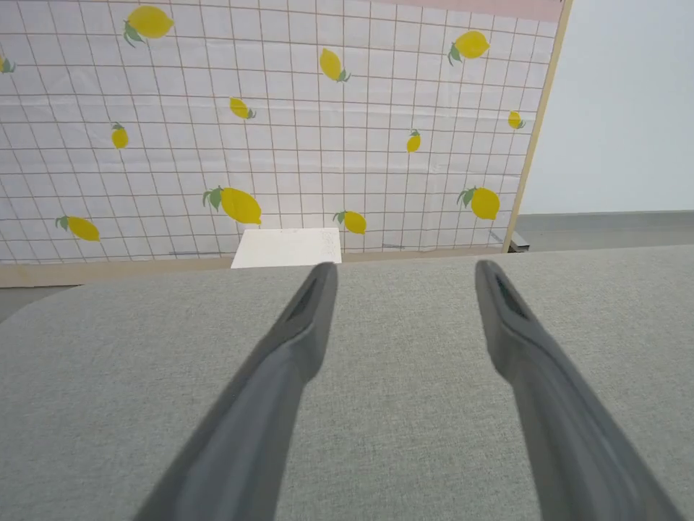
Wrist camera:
How far is the surface at [643, 71] from where the picture was taken?
=> 851 millimeters
How far from the camera would you say the white wall @ [674, 102] is?
=> 900 millimeters
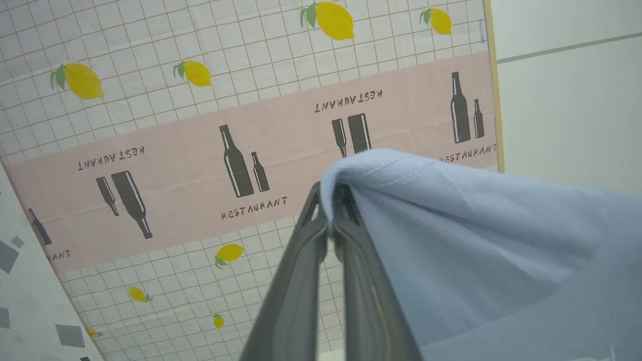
How far is the surface at [541, 116] from where the picture was taken?
=> 828 millimeters
How far from the camera would you say the surface at [247, 240] is?
=> 638 millimeters
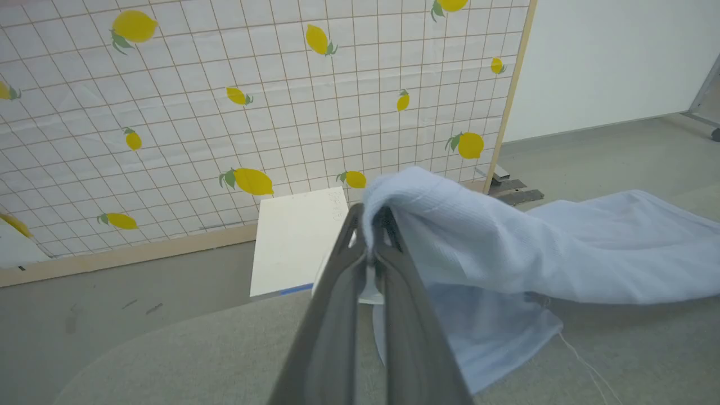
How far is the surface at [143, 323] from where the picture was taken?
=> 625 millimeters
How far from the camera would you say the lemon-patterned grid screen @ [225, 101] is?
=> 551 millimeters
